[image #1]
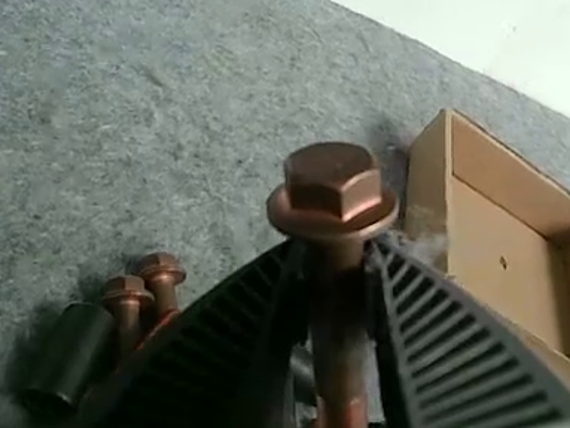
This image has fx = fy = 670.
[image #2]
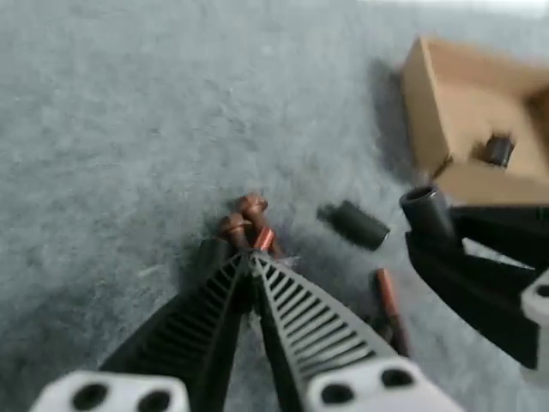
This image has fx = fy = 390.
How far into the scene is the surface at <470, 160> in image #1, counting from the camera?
approx. 38.8cm
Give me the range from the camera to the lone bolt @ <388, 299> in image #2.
approx. 21.3cm
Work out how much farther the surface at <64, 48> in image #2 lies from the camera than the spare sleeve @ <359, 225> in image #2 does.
approx. 5.0cm
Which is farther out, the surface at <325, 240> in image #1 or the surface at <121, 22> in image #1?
the surface at <121, 22> in image #1
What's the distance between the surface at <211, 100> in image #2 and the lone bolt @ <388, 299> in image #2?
approx. 18.0cm
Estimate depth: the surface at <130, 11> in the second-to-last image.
approx. 31.6cm
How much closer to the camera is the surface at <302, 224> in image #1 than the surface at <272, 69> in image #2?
21.0cm
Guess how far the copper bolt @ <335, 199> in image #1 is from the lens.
approx. 10.4cm
